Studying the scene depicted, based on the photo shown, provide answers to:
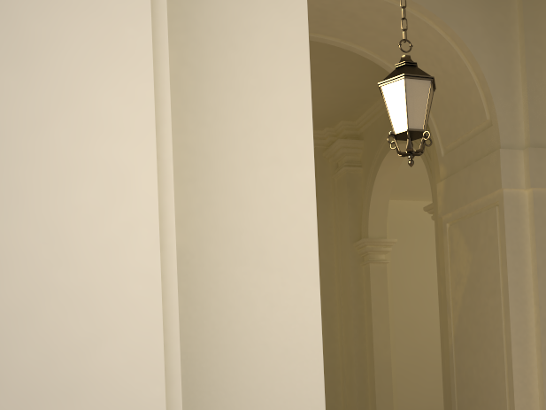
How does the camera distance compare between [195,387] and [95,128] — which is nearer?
[95,128]

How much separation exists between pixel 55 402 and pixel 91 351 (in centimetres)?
16

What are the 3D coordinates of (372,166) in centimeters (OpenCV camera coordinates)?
(183, -69, 1457)

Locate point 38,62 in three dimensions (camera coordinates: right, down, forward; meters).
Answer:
(-0.63, -0.37, 2.25)

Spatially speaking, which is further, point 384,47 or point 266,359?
point 384,47

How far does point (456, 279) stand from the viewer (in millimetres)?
9133

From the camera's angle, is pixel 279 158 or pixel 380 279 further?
pixel 380 279

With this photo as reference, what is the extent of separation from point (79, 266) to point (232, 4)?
119 centimetres

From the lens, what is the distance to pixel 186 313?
259 centimetres

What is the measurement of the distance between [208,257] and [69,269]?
0.61 m

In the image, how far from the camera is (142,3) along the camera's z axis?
2.37 meters

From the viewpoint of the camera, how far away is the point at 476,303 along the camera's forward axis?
8.63 m

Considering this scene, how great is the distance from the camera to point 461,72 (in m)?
8.80

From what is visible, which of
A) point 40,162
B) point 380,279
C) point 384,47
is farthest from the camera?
point 380,279

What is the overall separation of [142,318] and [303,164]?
93 cm

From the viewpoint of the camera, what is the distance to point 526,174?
827 cm

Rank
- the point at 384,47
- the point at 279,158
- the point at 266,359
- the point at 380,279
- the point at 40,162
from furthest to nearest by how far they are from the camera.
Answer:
1. the point at 380,279
2. the point at 384,47
3. the point at 279,158
4. the point at 266,359
5. the point at 40,162

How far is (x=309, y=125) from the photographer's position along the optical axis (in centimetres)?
286

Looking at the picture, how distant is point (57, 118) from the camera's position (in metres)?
2.23

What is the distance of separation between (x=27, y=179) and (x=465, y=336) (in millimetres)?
7432

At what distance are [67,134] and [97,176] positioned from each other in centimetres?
14

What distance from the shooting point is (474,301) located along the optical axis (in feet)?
28.4

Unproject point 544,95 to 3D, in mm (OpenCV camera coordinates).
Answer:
(2930, -1173, 8520)
